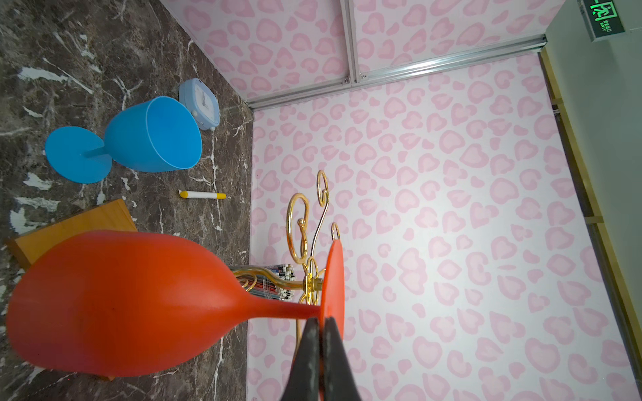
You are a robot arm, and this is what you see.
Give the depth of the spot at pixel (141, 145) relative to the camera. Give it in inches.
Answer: It's 9.8 in away.
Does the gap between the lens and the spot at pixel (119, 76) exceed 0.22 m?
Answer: Yep.
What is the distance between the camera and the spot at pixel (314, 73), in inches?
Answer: It's roughly 30.4 in from the lens.
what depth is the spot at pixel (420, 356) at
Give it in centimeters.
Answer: Approximately 60.6 cm.
